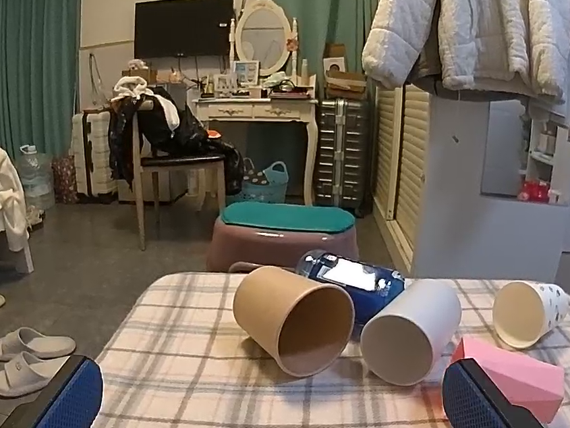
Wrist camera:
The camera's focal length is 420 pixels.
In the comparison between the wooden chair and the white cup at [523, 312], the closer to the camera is the white cup.
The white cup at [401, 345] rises 0.07 m from the work surface.
